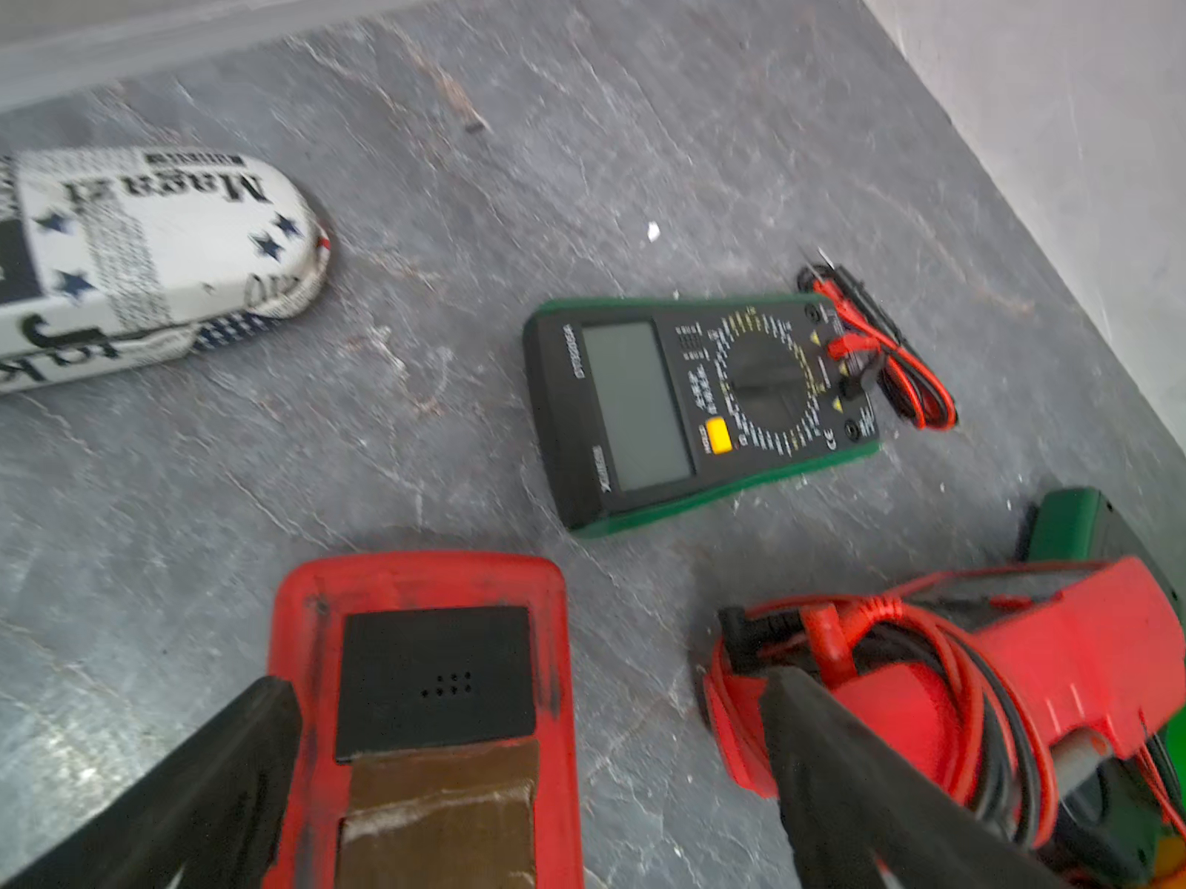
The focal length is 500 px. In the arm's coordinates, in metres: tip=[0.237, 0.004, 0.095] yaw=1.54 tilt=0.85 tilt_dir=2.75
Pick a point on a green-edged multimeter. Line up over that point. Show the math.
Green-edged multimeter: at (705, 407)
Where the gripper would land: (466, 671)
Gap right in the picture ≈ 0.099 m
Gap up in the picture ≈ 0.088 m
Picture right, in the arm's axes = (cos(yaw), sin(yaw)) = (cos(1.54), sin(1.54)) = (0.031, 1.000)
Picture up, in the arm's axes = (-sin(yaw), cos(yaw)) = (-1.000, 0.031)
Move = gap right * picture right + gap up * picture up = 0.099 * (0.031, 1.000) + 0.088 * (-1.000, 0.031) = (-0.085, 0.102) m
New position = tip + move = (0.237, 0.004) + (-0.085, 0.102) = (0.152, 0.106) m
Distance to move = sqrt((-0.085)^2 + 0.102^2) = 0.133 m
Lined up to begin with (within 0.02 m)? 0.133 >= 0.02, so no
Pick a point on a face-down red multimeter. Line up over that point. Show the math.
Face-down red multimeter: at (428, 584)
Where the gripper would land: (466, 671)
Gap right in the picture ≈ -0.012 m
Gap up in the picture ≈ 0.023 m
Picture right, in the arm's axes = (cos(yaw), sin(yaw)) = (cos(1.54), sin(1.54)) = (0.031, 1.000)
Picture up, in the arm's axes = (-sin(yaw), cos(yaw)) = (-1.000, 0.031)
Move = gap right * picture right + gap up * picture up = -0.012 * (0.031, 1.000) + 0.023 * (-1.000, 0.031) = (-0.023, -0.011) m
New position = tip + move = (0.237, 0.004) + (-0.023, -0.011) = (0.214, -0.007) m
Distance to move = sqrt((-0.023)^2 + (-0.011)^2) = 0.025 m
Lined up to begin with (within 0.02 m)? 0.025 >= 0.02, so no
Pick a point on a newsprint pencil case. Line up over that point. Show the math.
Newsprint pencil case: at (51, 254)
Where the gripper would land: (466, 671)
Gap right in the picture ≈ -0.115 m
Gap up in the picture ≈ 0.101 m
Picture right, in the arm's axes = (cos(yaw), sin(yaw)) = (cos(1.54), sin(1.54)) = (0.031, 1.000)
Picture up, in the arm's axes = (-sin(yaw), cos(yaw)) = (-1.000, 0.031)
Move = gap right * picture right + gap up * picture up = -0.115 * (0.031, 1.000) + 0.101 * (-1.000, 0.031) = (-0.105, -0.112) m
New position = tip + move = (0.237, 0.004) + (-0.105, -0.112) = (0.132, -0.108) m
Distance to move = sqrt((-0.105)^2 + (-0.112)^2) = 0.154 m
Lined up to begin with (within 0.02 m)? 0.154 >= 0.02, so no
